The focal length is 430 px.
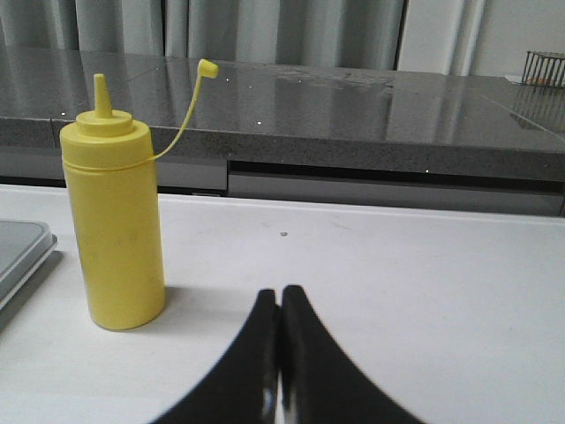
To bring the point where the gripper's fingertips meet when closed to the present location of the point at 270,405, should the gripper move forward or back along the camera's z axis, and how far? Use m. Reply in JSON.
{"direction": "back", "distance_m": 0.051}

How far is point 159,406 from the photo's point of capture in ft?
0.97

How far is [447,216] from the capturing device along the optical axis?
0.58m

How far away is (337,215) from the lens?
56.4cm

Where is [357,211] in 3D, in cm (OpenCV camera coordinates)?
(10.4, 1.3, 57.9)

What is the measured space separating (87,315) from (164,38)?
35.54 inches

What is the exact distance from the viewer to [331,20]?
1.08m

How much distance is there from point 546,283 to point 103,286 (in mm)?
425

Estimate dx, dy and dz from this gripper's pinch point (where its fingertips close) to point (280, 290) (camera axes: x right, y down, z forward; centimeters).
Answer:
(-0.3, 5.2, 29.5)

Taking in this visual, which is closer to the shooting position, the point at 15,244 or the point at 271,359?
the point at 271,359

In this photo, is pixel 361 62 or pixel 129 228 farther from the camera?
pixel 361 62

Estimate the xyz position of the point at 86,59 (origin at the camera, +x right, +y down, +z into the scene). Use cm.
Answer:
(-43.6, -31.9, 98.6)

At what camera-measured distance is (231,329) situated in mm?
367

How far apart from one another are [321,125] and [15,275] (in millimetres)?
402

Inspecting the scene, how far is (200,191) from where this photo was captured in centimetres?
61.0

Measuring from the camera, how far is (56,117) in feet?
1.86

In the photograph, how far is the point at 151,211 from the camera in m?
0.33

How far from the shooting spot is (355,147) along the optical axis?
552mm

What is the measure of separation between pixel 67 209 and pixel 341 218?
34.4 centimetres

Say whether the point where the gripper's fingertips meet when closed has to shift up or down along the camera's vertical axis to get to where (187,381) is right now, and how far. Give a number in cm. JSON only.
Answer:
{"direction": "down", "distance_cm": 9.8}

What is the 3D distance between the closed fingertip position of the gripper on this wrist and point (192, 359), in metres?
0.24

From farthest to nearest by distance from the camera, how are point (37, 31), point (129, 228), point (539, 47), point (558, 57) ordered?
point (37, 31) → point (539, 47) → point (558, 57) → point (129, 228)

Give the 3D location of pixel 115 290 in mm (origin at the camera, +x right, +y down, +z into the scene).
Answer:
(-128, 69, 339)

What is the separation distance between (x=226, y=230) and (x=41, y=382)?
24.9 cm

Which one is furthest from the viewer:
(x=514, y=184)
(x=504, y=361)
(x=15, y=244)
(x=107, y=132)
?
(x=514, y=184)

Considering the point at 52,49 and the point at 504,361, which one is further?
the point at 52,49

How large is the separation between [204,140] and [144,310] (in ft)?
0.85
